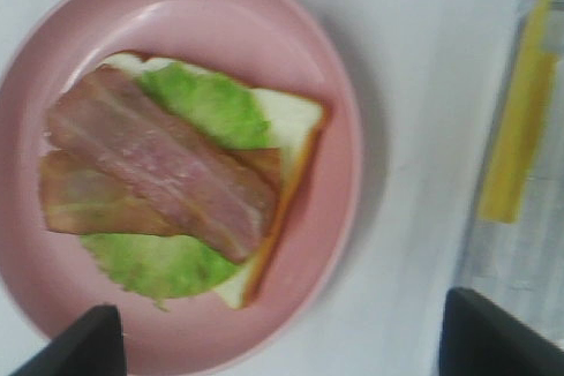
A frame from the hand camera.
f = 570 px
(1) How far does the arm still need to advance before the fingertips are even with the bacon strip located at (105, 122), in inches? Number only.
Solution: 7.2
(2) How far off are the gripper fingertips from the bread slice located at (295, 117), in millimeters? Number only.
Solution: 167
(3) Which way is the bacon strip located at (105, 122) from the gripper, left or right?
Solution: left
